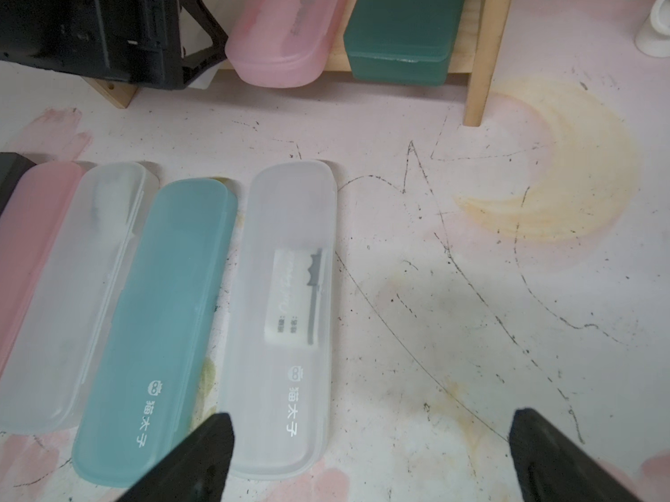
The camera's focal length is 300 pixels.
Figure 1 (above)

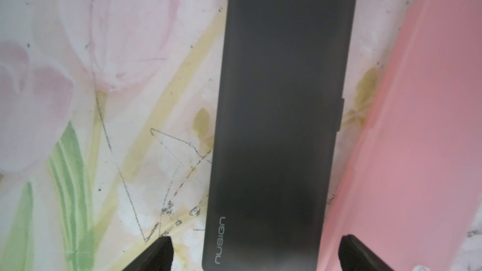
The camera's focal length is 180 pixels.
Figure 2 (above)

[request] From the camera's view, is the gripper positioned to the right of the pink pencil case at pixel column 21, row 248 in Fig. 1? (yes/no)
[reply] Yes.
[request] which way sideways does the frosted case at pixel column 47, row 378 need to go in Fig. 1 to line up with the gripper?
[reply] Right.
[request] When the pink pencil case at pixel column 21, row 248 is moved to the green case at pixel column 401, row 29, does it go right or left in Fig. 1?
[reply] Right.
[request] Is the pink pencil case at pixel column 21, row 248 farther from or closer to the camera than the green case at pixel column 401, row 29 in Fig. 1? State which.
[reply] Farther.
